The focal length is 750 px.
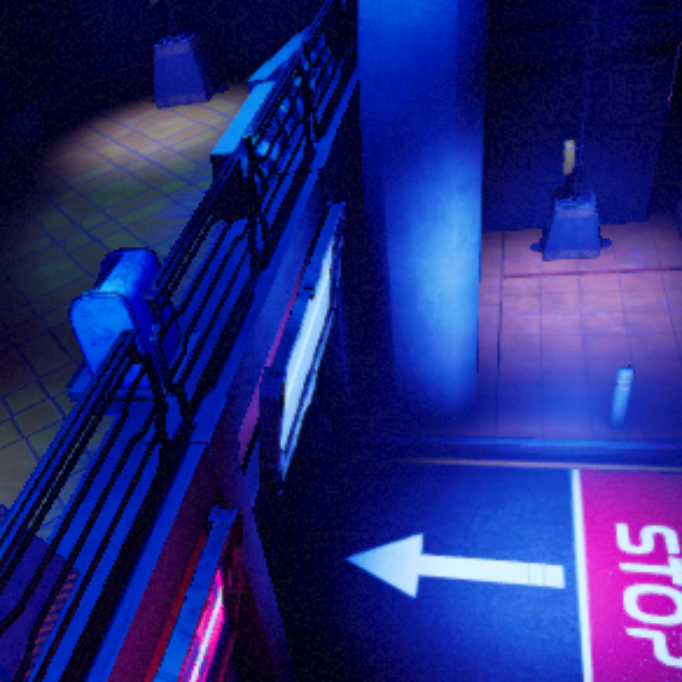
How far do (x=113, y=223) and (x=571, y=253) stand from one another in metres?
9.73

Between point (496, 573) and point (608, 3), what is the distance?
1059cm

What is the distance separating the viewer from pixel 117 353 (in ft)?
16.4

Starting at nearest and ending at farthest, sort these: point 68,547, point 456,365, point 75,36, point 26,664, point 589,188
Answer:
1. point 26,664
2. point 68,547
3. point 456,365
4. point 75,36
5. point 589,188

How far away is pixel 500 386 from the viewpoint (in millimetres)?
13575

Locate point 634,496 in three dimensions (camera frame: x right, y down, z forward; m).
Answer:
(4.15, 2.34, 11.49)

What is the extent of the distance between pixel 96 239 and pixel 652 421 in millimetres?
8817

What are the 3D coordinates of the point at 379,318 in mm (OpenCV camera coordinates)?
(522, -261, 12239)

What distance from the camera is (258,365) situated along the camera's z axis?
7.49m

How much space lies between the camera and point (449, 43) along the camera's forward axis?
33.4 feet

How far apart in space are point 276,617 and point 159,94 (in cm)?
1037

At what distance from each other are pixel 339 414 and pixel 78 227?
200 inches

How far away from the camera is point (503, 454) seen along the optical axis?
1247cm

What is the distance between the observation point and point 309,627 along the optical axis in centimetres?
997

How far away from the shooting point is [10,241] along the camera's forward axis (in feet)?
35.4

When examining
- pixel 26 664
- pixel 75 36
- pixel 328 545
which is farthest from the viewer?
pixel 75 36

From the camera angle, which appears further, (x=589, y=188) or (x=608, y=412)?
(x=589, y=188)

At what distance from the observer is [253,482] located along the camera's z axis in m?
8.00

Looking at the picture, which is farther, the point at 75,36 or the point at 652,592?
the point at 75,36

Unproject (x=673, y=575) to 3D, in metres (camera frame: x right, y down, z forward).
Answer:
(4.27, 3.15, 10.28)

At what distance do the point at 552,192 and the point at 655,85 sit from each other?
8.14ft

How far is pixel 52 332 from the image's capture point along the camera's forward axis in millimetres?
8491

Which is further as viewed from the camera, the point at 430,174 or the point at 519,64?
the point at 519,64
